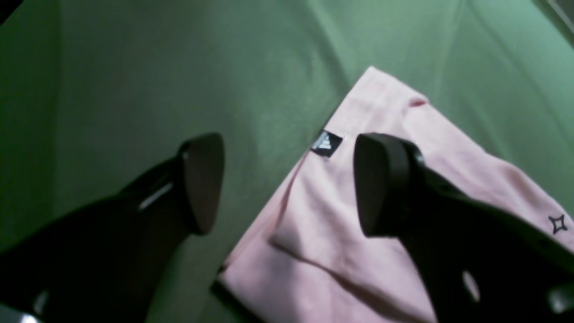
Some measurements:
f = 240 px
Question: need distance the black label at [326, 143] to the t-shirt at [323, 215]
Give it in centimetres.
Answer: About 5.0 cm

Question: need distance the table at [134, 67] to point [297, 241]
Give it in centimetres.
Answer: About 16.7 cm

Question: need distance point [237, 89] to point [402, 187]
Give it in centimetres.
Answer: About 14.9 cm

